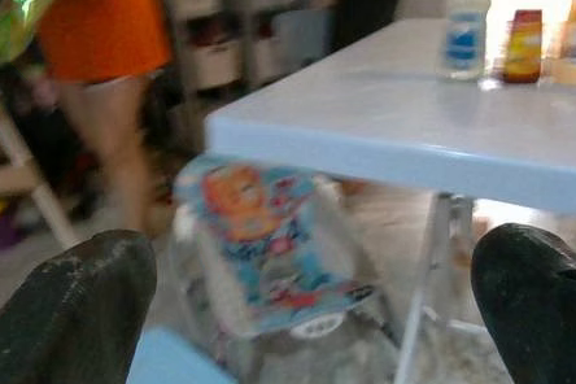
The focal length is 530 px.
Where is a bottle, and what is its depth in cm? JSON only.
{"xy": [468, 1], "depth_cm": 61.6}
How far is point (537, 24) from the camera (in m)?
0.593
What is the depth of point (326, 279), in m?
1.214
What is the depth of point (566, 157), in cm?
42.2
